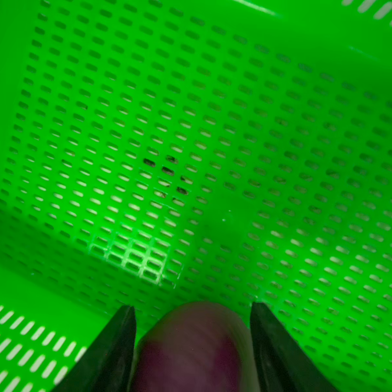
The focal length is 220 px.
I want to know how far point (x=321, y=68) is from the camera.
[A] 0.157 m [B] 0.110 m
[B] 0.110 m
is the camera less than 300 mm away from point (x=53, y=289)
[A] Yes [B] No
[A] Yes
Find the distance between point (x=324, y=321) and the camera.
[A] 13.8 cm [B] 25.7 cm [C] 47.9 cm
[A] 13.8 cm
